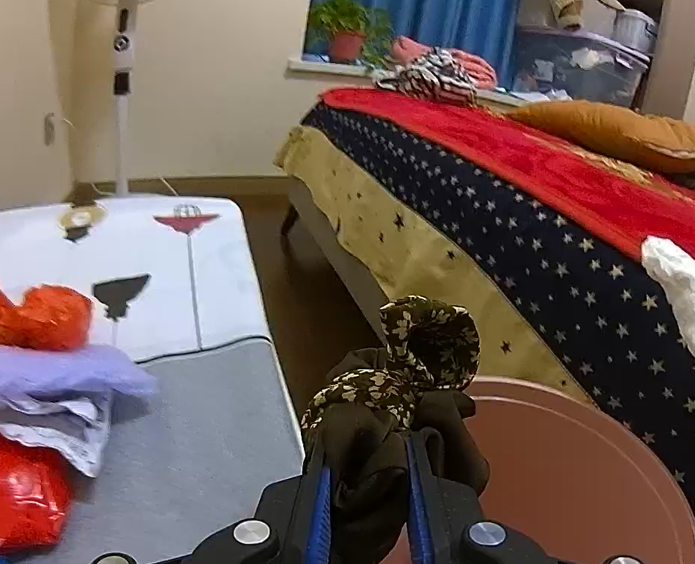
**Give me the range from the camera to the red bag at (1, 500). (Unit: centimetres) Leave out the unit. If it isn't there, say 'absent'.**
15.5

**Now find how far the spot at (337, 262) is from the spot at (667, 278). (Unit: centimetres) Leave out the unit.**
76.5

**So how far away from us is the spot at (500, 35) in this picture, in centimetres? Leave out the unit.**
220.9

